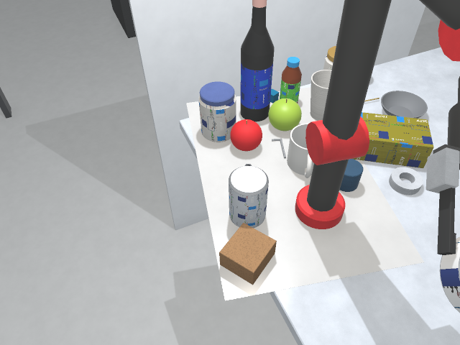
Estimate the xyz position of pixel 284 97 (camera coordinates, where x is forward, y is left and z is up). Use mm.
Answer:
(1008, -143, 195)

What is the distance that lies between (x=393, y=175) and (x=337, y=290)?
30.4 cm

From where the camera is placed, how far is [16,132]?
240.6 centimetres

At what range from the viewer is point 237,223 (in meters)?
0.762

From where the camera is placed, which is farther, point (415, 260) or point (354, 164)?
point (354, 164)

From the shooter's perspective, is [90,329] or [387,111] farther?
[90,329]

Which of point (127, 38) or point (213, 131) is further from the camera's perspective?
point (127, 38)

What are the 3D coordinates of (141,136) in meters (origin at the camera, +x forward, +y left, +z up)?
(2.369, 0.536, 0.221)

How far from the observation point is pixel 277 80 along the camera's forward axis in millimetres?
1504

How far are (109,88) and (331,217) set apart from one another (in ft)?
7.628

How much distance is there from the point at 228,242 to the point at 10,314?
54.08 inches

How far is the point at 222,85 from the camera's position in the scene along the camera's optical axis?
0.894 metres

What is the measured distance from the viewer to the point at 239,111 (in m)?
1.025

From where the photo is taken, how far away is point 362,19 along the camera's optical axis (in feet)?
1.585

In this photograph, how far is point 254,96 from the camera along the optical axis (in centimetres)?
94.0

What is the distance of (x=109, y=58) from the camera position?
2989 mm

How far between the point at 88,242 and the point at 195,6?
1216 millimetres
